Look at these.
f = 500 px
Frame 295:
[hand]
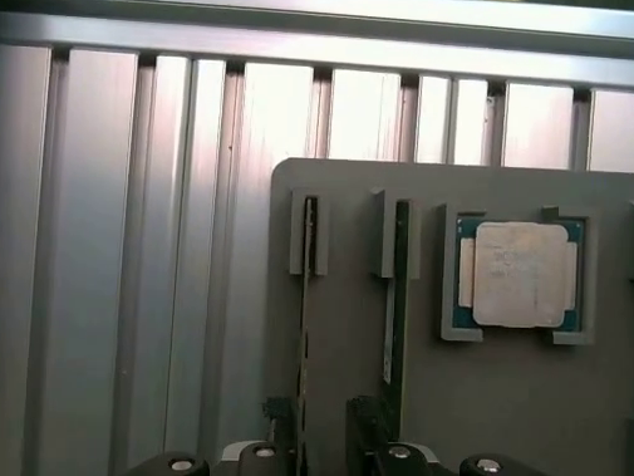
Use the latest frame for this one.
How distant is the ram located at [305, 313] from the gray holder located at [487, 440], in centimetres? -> Roughly 9.8 centimeters.
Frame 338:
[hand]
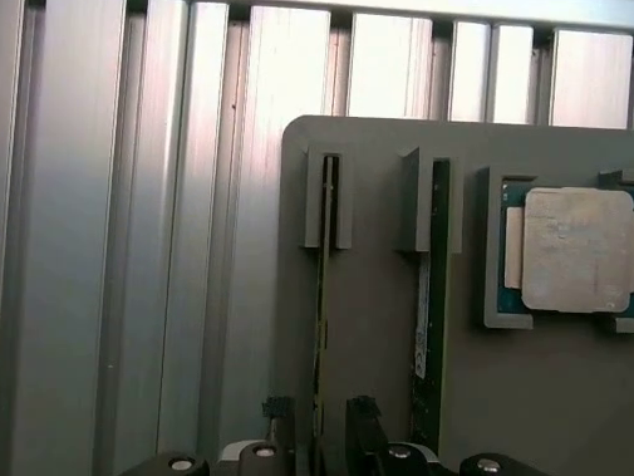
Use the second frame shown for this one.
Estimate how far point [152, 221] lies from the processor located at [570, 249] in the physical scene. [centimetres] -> ~15.2 centimeters
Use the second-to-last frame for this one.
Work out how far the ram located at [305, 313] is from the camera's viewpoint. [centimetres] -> Roughly 20.7 centimeters.
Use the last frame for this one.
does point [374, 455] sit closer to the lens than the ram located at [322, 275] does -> yes
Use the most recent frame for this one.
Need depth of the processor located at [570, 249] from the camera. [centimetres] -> Close to 17.6 centimeters.
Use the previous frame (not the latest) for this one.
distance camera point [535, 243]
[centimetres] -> Estimated at 20.8 centimeters.
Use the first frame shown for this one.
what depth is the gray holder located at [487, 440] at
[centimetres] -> It's 21.8 centimeters away.
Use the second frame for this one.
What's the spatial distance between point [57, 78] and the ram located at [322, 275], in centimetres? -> They're about 12.8 centimeters apart.
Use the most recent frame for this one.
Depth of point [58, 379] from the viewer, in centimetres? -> Roughly 18.2 centimeters from the viewpoint.
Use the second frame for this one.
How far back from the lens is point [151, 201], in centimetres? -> 18.7 centimeters.
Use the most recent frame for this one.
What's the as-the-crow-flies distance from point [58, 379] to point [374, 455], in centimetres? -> Somewhere around 13.7 centimeters.
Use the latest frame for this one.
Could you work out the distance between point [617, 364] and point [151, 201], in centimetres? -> Roughly 18.6 centimeters in a straight line.
